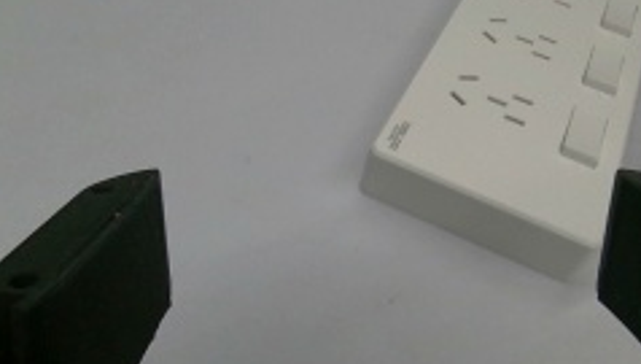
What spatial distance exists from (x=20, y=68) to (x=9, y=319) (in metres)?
0.22

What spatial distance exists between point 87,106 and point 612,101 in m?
0.21

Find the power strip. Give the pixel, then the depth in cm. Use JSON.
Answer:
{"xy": [531, 98], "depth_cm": 22.9}

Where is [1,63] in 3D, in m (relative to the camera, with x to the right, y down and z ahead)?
(-0.137, -0.051, 0.259)

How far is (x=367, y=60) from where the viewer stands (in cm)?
27.5

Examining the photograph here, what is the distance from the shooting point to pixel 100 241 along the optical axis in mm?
81

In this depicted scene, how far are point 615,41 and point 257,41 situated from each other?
0.16 m

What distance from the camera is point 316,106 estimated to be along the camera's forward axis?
25.5cm

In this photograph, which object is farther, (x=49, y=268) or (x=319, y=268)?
(x=319, y=268)

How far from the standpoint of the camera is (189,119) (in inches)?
9.69

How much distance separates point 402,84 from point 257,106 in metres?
0.07

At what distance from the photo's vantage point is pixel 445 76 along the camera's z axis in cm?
23.5

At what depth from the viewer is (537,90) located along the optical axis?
0.23 m

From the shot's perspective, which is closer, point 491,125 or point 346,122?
point 491,125

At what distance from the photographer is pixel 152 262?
0.10 meters

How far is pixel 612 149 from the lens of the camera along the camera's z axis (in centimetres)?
21.5

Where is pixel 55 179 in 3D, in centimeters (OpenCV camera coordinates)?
(-9.9, -0.1, 22.4)

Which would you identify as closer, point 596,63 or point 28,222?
point 28,222
